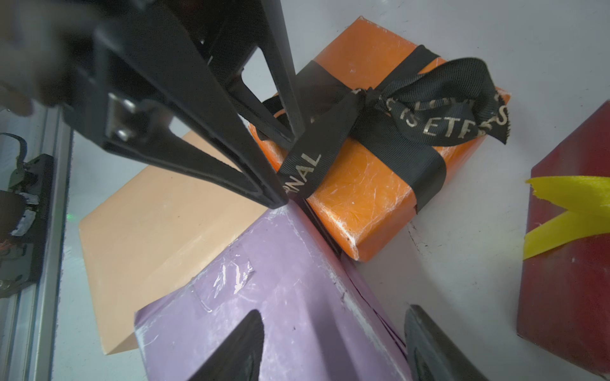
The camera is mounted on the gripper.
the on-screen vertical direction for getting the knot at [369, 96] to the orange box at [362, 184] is down
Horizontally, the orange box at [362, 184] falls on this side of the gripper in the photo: right
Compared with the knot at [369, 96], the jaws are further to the left in the image.
